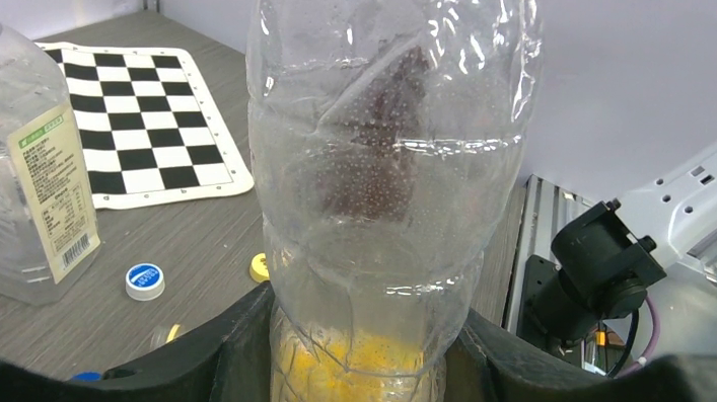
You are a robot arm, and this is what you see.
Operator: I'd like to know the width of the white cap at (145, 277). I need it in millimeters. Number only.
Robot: 29
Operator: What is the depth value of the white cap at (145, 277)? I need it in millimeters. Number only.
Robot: 371
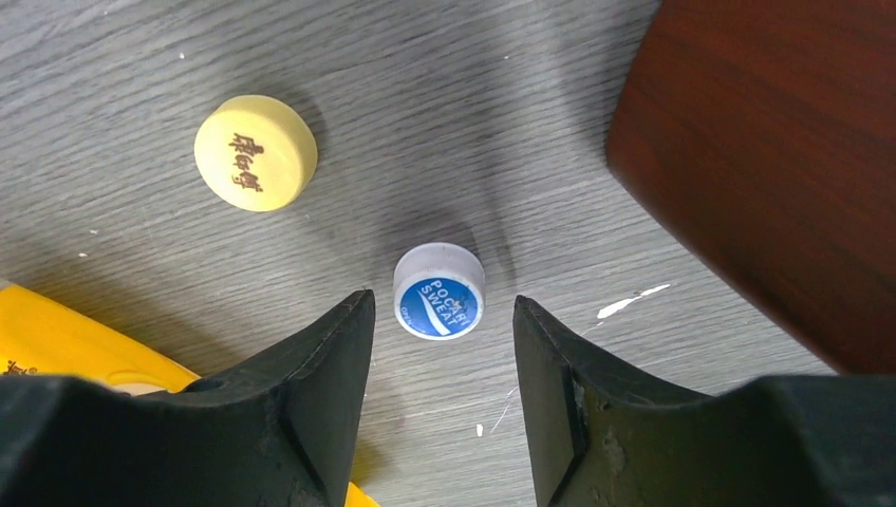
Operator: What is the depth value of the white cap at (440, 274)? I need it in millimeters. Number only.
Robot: 137
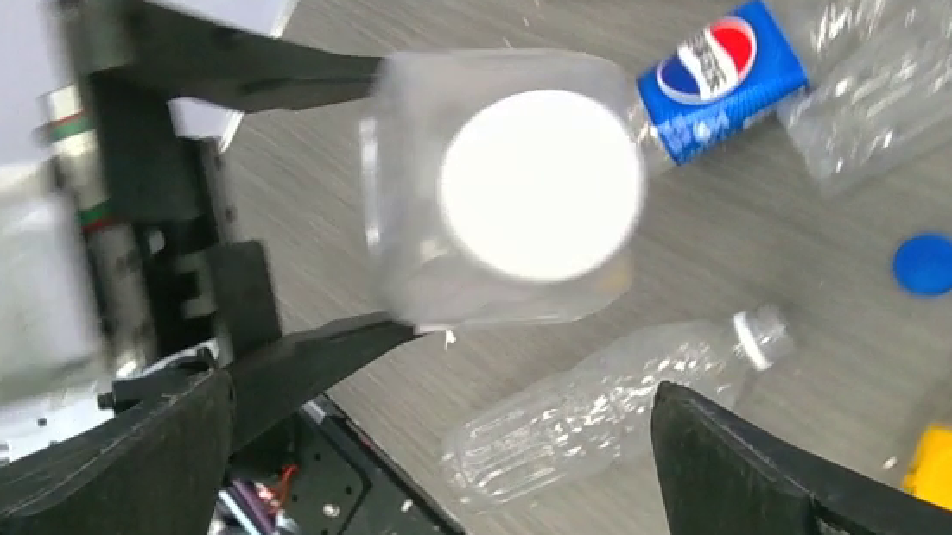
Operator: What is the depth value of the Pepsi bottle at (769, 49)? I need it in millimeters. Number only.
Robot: 378
